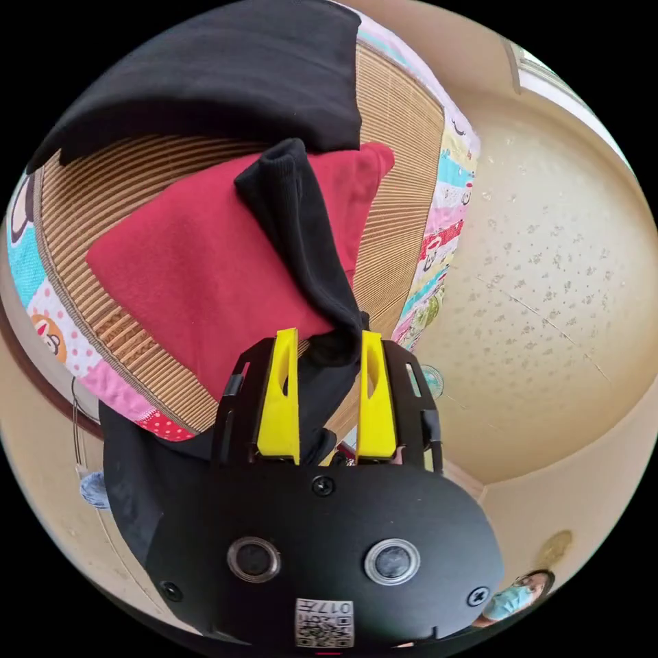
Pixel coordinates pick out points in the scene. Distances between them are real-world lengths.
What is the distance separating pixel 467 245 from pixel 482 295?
0.339 metres

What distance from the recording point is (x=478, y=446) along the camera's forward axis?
5.327 feet

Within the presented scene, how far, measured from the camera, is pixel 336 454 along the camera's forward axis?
893 millimetres

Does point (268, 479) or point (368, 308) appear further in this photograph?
point (368, 308)

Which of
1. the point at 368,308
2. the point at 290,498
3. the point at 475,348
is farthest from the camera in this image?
the point at 475,348

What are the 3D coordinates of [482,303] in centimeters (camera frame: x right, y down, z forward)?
(99.4, -20.9, 104.6)

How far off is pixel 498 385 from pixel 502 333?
49.2 cm

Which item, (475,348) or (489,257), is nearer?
(489,257)

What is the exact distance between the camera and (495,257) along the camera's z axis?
85.0 cm

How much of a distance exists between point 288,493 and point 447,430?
2.555 metres

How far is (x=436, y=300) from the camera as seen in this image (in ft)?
3.735

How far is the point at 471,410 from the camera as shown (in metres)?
1.517

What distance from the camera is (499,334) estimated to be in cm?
104.7

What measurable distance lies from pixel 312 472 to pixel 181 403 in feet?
1.019

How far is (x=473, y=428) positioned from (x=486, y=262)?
167.6 cm

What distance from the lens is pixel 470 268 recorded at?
3.285 ft

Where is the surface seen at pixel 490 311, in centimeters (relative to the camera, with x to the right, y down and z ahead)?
(105.0, -15.6, 103.1)

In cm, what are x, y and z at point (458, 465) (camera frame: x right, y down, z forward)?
(177.1, 185.5, 200.6)

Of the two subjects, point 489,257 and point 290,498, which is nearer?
point 290,498

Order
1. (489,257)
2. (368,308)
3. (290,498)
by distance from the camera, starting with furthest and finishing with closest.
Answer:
(489,257), (368,308), (290,498)

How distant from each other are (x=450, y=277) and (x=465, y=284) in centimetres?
11.0

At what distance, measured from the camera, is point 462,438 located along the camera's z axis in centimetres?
176.0

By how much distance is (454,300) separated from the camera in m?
1.185
